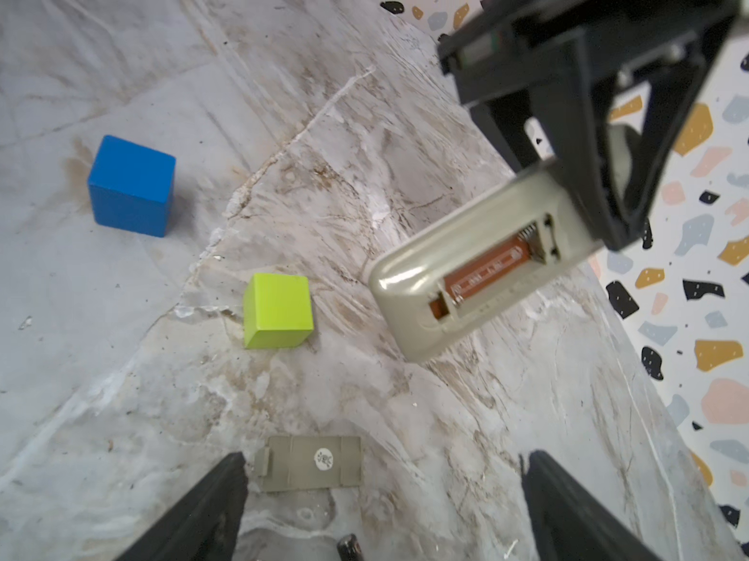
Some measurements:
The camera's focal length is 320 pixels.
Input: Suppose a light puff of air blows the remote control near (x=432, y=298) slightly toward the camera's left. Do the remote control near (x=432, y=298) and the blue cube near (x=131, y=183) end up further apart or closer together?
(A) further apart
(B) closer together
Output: B
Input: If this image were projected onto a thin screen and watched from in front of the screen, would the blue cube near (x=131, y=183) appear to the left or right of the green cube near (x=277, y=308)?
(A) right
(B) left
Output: B
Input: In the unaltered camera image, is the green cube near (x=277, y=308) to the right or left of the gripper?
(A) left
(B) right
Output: A
